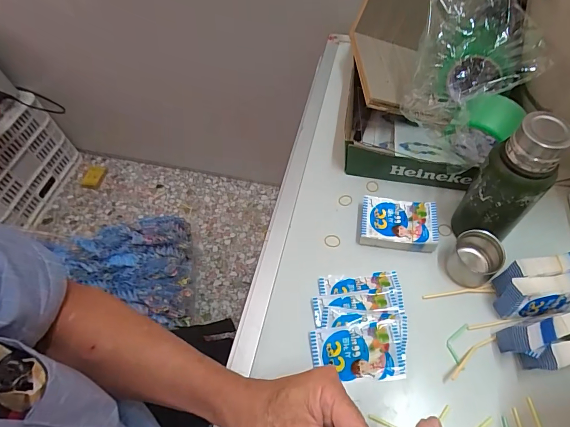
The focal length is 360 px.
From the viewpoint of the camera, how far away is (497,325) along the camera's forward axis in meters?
0.420

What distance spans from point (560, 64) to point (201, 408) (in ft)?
1.829

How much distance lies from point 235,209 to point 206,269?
0.240 meters

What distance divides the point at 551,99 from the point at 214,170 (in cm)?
113.7

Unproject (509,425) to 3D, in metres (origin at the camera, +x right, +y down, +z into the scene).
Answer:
(0.249, 0.235, 0.370)

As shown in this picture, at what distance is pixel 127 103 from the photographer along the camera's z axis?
1243mm

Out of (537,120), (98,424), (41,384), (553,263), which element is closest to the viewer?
(41,384)

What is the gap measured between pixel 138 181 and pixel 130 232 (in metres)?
0.408

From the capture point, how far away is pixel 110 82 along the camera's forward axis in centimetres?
118.9

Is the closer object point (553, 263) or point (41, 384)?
point (41, 384)

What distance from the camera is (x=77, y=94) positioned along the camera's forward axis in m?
1.275

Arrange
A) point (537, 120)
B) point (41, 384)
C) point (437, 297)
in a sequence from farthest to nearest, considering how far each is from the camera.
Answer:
1. point (437, 297)
2. point (537, 120)
3. point (41, 384)

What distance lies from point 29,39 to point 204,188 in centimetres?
64.9

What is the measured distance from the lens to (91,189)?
4.779ft

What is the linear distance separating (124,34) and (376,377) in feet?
3.334

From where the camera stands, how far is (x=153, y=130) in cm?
132.6

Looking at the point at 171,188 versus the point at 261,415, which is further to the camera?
the point at 171,188

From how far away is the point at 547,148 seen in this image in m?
0.336

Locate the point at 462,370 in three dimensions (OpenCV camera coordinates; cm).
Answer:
(20.9, 18.4, 40.1)

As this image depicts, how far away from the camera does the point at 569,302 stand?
1.270 feet

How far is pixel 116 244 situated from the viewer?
1105mm

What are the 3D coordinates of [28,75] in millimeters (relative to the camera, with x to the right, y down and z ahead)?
(-793, -433, 1273)

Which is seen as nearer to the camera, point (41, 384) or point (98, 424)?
point (41, 384)
